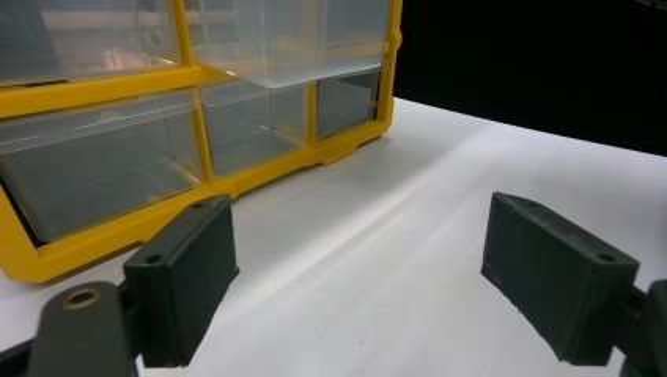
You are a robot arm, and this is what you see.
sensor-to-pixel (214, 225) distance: 3.4 inches
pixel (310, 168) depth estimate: 14.6 inches
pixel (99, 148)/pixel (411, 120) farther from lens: pixel (411, 120)
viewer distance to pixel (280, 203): 12.2 inches
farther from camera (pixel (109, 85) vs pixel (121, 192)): pixel (121, 192)
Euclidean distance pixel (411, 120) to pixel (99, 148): 16.3 inches
